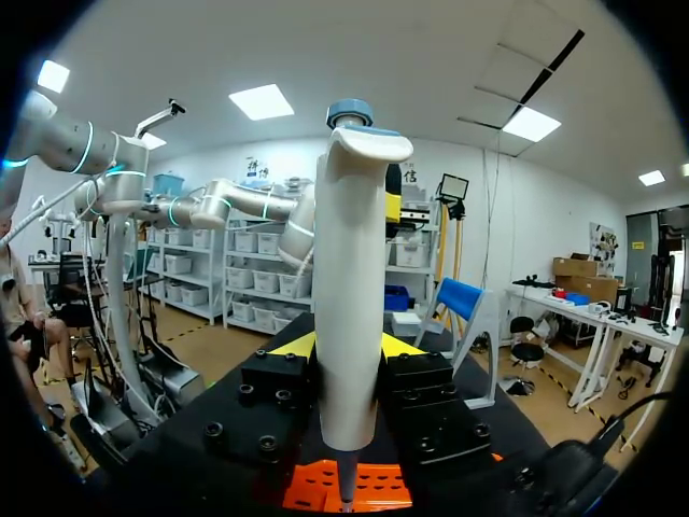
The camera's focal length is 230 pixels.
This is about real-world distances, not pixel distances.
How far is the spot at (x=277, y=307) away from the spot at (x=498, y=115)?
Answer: About 3.38 metres
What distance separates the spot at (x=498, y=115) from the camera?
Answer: About 1.74 metres
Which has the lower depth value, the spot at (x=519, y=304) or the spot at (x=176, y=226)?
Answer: The spot at (x=176, y=226)
